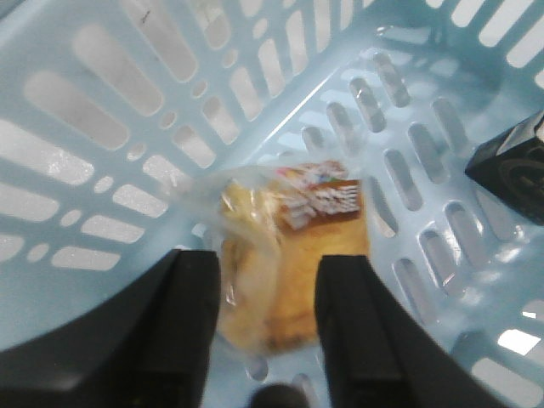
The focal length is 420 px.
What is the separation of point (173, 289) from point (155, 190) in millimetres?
124

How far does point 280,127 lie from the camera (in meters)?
0.262

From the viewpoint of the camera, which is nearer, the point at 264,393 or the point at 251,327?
the point at 251,327

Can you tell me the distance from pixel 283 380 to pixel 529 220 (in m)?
0.164

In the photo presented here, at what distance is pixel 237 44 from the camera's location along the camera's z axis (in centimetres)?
18.0

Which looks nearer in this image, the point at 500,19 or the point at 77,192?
the point at 77,192

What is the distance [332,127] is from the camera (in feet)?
0.855

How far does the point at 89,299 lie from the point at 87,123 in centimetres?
11.0

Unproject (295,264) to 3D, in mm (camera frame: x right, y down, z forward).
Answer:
(9, 33, 173)

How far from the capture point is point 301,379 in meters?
0.233

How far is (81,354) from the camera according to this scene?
0.223ft

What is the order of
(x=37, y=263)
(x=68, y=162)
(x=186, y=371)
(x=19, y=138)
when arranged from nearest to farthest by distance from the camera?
(x=186, y=371) → (x=19, y=138) → (x=68, y=162) → (x=37, y=263)

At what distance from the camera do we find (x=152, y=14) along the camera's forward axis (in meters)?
0.135

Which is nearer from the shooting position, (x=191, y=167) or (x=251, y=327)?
(x=251, y=327)

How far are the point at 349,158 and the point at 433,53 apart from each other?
8.6cm

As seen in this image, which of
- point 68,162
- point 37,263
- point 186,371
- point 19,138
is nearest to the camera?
point 186,371

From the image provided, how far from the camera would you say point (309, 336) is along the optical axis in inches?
6.98

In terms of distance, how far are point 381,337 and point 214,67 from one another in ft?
0.441

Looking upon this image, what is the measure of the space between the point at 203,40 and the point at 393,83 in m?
0.144

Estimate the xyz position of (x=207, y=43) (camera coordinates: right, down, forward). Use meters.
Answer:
(-0.026, -0.056, 0.165)

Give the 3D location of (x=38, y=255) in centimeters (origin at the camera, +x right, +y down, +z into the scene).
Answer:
(-9.8, 2.9, 17.6)

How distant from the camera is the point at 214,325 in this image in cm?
10.1

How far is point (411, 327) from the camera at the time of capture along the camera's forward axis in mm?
84
